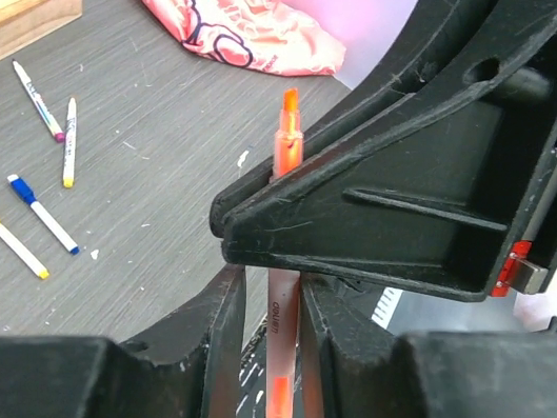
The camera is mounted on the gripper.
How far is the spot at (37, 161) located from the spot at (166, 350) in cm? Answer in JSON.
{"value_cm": 47.9}
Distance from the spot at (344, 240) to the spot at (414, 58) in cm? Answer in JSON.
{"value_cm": 6.1}
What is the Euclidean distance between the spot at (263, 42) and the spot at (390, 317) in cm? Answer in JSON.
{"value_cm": 46.5}
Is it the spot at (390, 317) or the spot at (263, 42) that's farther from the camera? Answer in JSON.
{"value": "spot at (263, 42)"}
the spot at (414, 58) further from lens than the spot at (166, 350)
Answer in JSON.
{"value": true}
